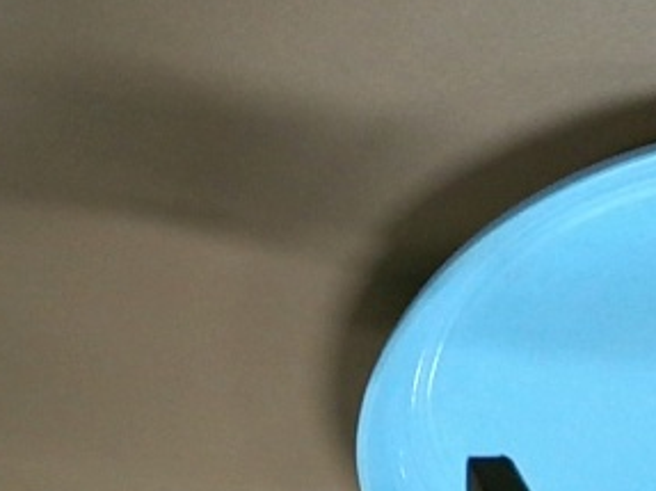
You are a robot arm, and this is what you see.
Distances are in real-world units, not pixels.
* **direct distance pixel <593, 51>–pixel <206, 473>:** 17.7 cm
* **pixel of the blue plate:** <629, 398>
* **pixel <604, 480> distance from pixel <28, 145>:** 19.7 cm
